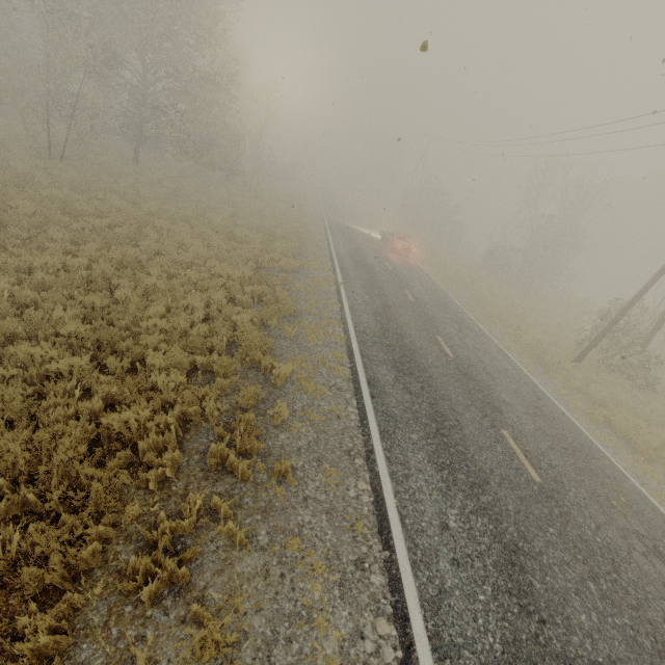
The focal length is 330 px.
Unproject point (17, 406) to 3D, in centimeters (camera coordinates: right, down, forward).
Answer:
(-467, 110, 493)

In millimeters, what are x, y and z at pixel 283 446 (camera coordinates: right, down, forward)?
(-906, 2088, 6102)

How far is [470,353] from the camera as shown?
40.4 ft

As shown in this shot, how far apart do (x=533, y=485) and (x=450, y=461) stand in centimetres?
186

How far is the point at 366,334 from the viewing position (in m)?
11.1

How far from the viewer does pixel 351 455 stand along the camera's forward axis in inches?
252

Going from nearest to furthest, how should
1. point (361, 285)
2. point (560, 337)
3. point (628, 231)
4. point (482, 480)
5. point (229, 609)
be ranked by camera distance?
point (229, 609) < point (482, 480) < point (361, 285) < point (560, 337) < point (628, 231)

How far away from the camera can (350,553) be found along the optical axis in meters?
4.79

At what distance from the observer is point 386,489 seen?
579cm

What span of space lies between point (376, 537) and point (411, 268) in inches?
780

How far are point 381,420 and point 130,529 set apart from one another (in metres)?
4.88

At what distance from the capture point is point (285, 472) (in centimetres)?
554

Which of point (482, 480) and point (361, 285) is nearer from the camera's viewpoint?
point (482, 480)

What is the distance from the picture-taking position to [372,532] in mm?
5141

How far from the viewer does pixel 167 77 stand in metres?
19.7

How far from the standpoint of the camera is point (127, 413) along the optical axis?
5.04 m

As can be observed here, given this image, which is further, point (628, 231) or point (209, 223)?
point (628, 231)

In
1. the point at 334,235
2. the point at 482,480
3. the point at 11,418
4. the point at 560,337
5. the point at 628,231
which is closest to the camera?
the point at 11,418

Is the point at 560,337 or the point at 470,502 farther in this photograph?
the point at 560,337

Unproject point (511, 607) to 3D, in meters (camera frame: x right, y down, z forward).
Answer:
(2.48, 3.81, 4.61)

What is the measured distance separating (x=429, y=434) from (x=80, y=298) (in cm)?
839

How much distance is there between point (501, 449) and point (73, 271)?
11.1 metres

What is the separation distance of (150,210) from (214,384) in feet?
40.9
